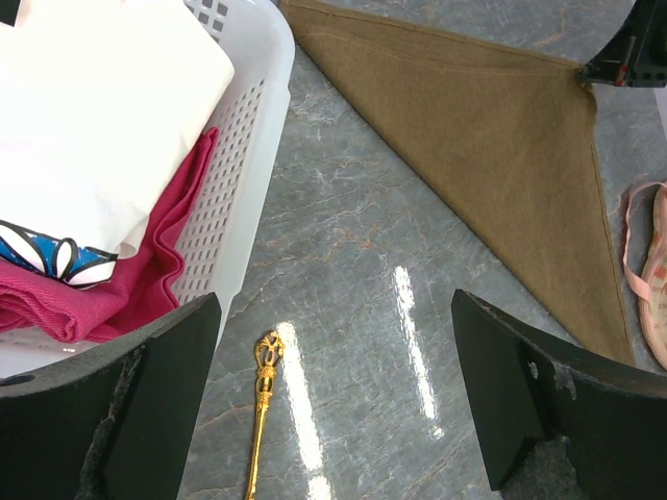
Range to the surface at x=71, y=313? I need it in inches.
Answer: 8.4 inches
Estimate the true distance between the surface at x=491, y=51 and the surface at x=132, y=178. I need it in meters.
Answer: 0.476 meters
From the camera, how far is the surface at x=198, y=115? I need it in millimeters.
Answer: 292 millimeters
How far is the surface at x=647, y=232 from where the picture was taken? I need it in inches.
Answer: 24.5 inches
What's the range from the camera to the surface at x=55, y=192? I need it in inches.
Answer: 8.8 inches
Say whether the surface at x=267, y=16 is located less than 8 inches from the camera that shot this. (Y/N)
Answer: N
